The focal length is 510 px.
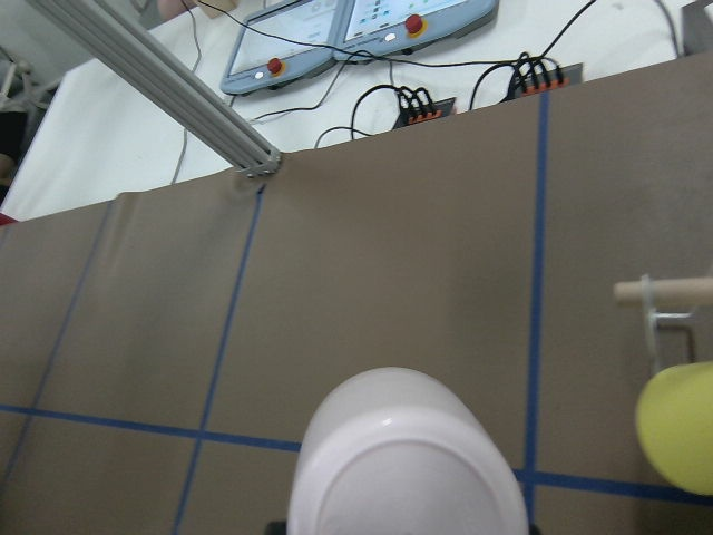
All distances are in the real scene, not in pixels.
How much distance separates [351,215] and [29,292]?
740 mm

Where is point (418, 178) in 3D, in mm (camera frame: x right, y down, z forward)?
(72, -104, 615)

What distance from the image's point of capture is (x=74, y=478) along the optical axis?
0.717m

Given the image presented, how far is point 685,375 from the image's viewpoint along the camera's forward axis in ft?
0.950

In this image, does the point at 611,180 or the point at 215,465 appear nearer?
the point at 611,180

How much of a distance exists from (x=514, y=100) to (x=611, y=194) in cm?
16.9

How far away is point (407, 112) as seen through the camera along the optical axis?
0.756 metres

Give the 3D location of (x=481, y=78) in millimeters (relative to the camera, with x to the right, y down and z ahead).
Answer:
(181, -273, 752)

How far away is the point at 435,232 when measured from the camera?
0.573 meters

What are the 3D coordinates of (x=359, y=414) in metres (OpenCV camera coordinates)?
(0.000, 0.046, 0.159)

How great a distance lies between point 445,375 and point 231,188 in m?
0.470

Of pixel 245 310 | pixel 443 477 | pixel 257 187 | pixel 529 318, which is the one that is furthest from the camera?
pixel 257 187

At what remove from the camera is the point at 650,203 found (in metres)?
0.465

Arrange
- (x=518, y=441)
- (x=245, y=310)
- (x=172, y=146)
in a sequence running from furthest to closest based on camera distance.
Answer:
(x=172, y=146) > (x=245, y=310) > (x=518, y=441)

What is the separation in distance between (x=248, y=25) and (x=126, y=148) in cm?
43.1

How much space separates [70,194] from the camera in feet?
4.364

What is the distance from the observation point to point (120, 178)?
4.019 ft

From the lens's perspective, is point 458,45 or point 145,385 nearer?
point 145,385

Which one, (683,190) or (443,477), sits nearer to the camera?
(443,477)

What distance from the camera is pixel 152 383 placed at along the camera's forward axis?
0.713 metres

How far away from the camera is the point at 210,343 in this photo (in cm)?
68.7

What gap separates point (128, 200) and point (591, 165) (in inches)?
31.06

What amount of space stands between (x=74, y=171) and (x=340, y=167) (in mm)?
1014
